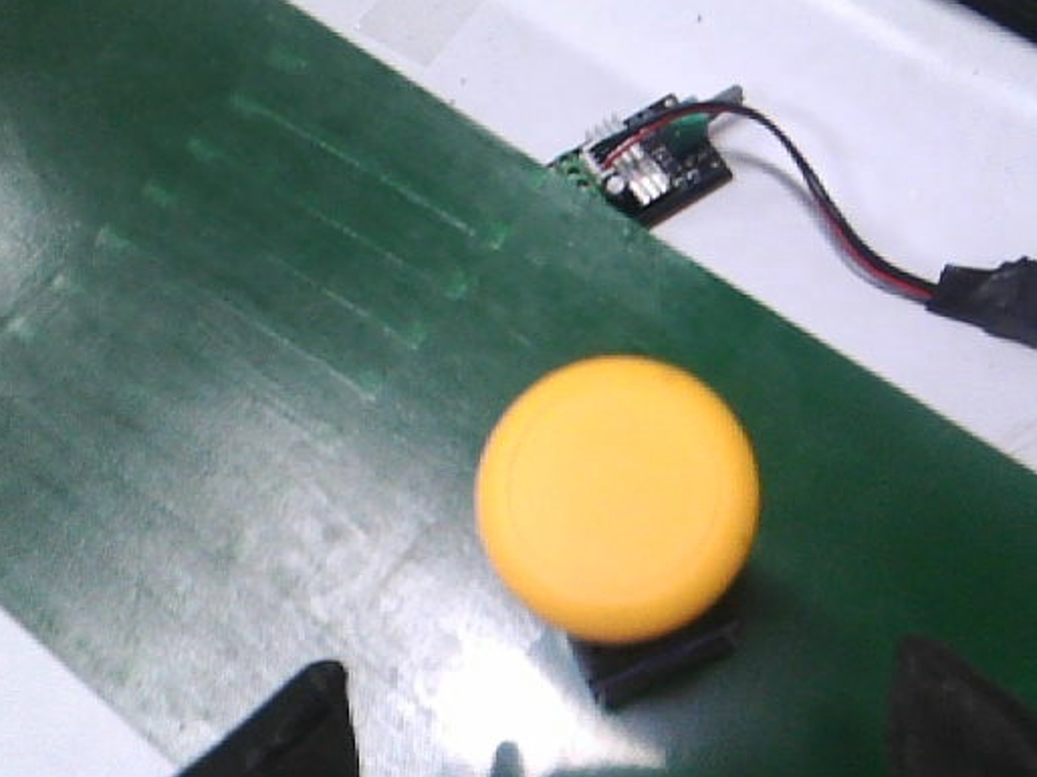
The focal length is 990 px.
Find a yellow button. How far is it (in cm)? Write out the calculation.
Location: (620, 487)
Endpoints: (520, 398), (718, 596)
Span in the image = sqrt((718 - 520)^2 + (596 - 398)^2) = 280 px
Physical span: about 4.1 cm
Distance = focal length * physical span / span in the image = 990 * 4.1 / 280 = 14.5 cm
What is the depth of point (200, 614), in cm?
20.2
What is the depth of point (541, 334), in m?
0.22
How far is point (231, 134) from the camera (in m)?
0.24
